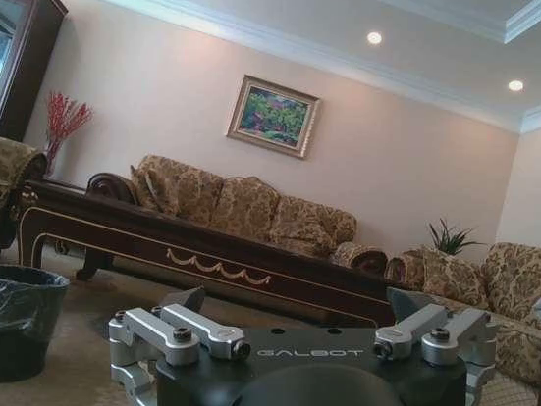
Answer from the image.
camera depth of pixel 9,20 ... 326 centimetres.
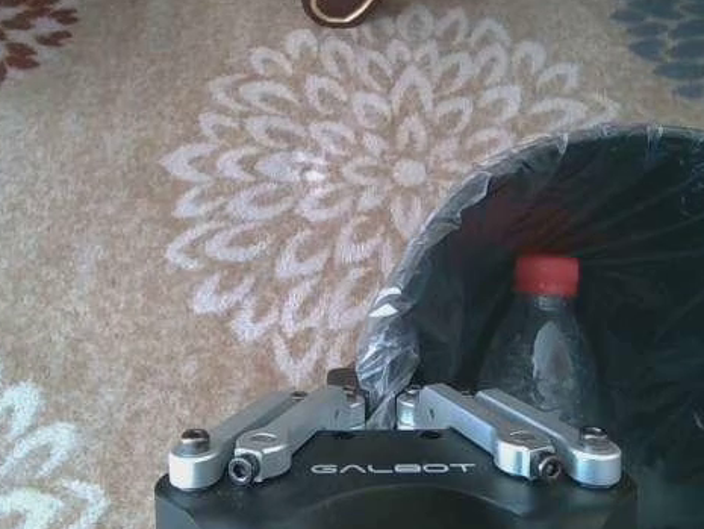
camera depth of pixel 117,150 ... 56 centimetres.
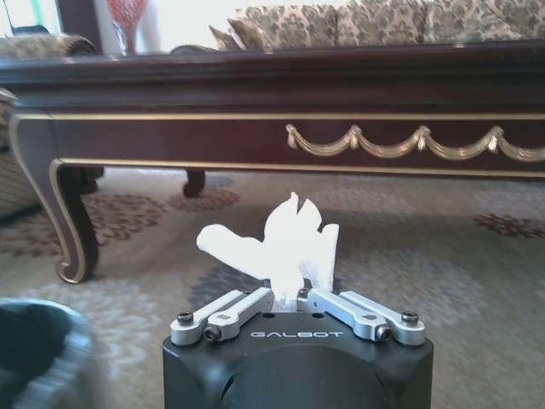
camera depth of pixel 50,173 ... 73 centimetres.
